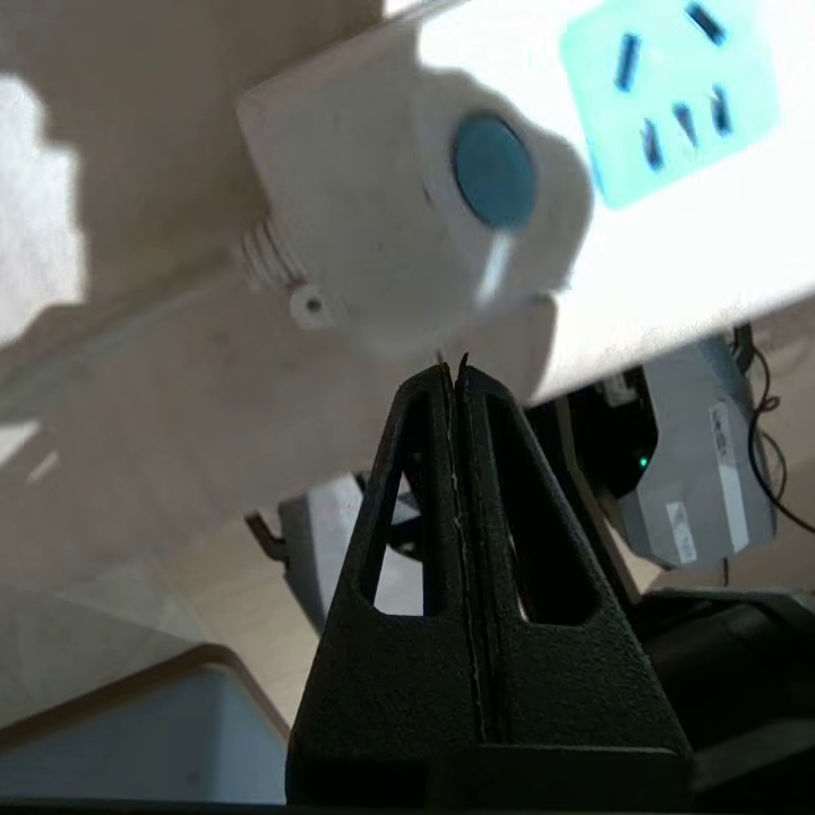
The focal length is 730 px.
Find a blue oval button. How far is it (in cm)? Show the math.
Position in the image: (494, 171)
Edge pixels: (454, 181), (532, 162)
Size in pixels = √((532 − 454)² + (181 − 162)²) = 80 px
Physical size ≈ 1.5 cm
Distance from the camera = focal length × physical size / size in pixels = 730 × 1.5 / 80 = 13.7 cm
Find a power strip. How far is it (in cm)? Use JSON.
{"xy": [771, 214], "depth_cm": 16.9}
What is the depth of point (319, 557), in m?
0.818
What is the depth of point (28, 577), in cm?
18.5
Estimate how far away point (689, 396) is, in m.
0.770
